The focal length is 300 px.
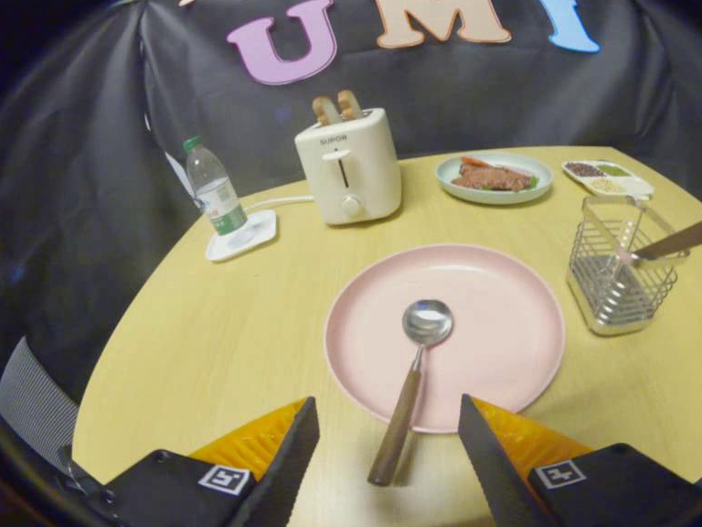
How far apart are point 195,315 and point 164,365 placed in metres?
0.098

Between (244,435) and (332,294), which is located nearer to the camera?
(244,435)

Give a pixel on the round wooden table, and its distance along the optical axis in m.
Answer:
(212, 338), 0.337 m

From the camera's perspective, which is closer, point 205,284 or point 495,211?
point 495,211

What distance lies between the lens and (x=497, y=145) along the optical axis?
0.685 metres

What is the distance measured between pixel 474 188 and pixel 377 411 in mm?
390

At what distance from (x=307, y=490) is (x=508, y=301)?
10.34 inches

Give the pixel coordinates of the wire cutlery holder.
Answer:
(617, 274)

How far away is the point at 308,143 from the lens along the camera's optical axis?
1.233ft

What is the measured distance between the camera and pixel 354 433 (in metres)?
0.197

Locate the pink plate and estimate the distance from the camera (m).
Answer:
(505,310), 0.249 m

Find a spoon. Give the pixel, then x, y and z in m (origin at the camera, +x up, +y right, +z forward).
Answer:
(411, 374), at (-0.092, 0.043, 0.200)

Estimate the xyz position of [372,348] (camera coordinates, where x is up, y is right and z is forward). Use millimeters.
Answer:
(-87, 18, 258)

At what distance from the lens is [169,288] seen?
476 mm

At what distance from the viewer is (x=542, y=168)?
44.0 cm

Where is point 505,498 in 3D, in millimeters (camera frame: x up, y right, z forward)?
(-85, 46, 56)

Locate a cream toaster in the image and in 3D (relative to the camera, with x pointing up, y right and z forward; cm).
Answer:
[349,164], at (15.4, -0.5, 38.5)

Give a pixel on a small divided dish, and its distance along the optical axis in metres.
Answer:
(610, 178), 0.387 metres

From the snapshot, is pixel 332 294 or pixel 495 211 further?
pixel 495 211

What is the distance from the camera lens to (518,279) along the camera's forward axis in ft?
0.852

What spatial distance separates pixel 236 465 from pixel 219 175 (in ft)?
1.584

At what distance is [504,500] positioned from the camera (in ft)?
0.184

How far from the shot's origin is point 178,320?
0.388m
